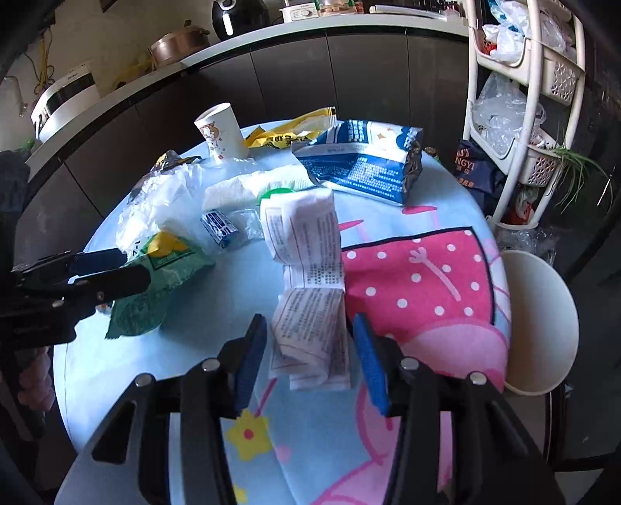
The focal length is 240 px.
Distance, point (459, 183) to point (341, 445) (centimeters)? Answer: 24.7 cm
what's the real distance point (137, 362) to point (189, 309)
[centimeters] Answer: 7.1 cm
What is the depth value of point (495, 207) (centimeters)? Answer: 58.9 cm
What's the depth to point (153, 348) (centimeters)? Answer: 15.3 cm
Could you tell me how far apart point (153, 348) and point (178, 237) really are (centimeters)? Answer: 9.5 cm
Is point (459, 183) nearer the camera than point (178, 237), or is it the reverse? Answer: point (178, 237)
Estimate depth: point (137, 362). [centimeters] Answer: 14.6 cm
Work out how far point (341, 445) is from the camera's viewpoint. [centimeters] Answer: 9.7 cm
